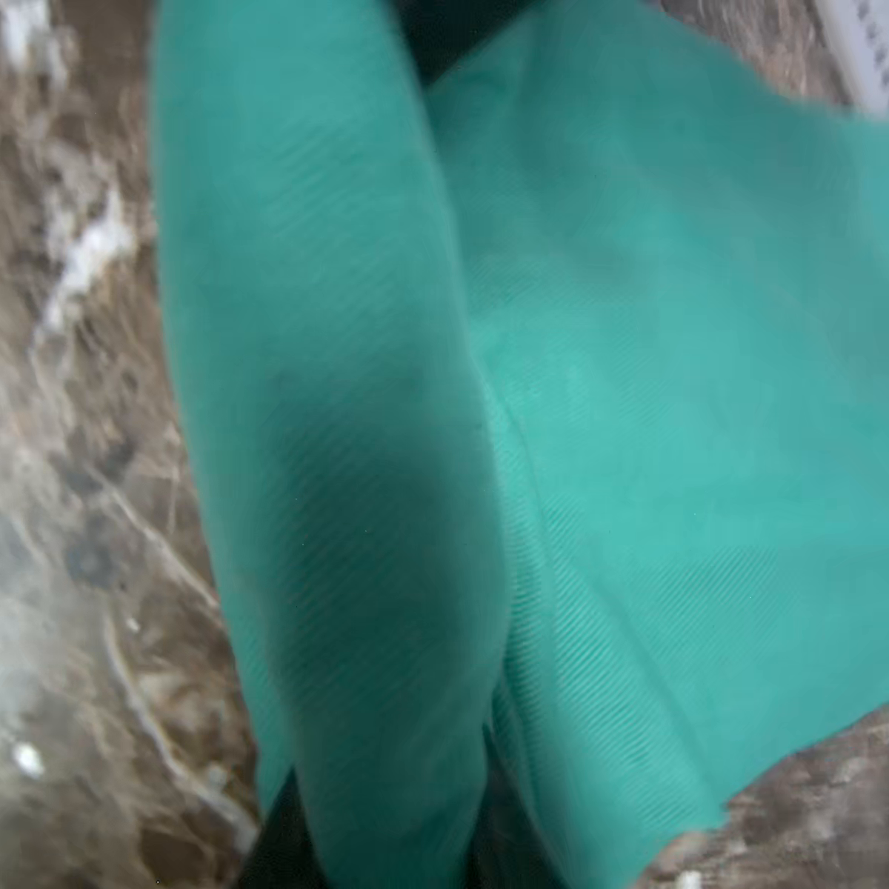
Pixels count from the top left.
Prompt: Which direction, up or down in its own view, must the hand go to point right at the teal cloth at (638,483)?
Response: Up.

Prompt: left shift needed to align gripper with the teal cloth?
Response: No.

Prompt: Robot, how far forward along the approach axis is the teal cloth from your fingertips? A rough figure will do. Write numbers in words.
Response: Two inches.

